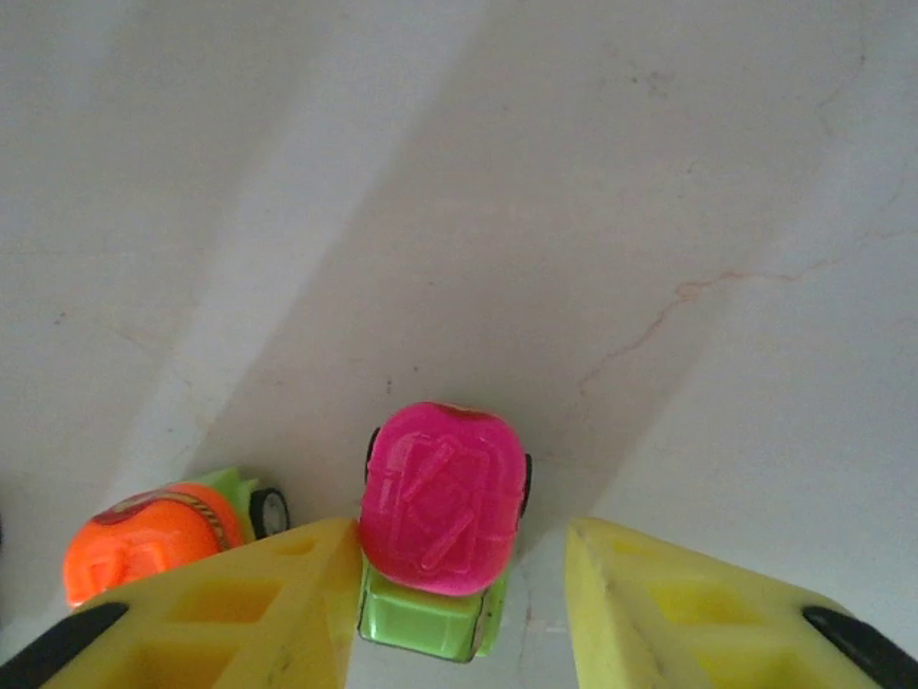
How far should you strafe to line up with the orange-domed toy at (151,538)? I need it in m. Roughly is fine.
Left: 0.05 m.
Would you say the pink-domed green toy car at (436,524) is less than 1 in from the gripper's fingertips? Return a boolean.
True
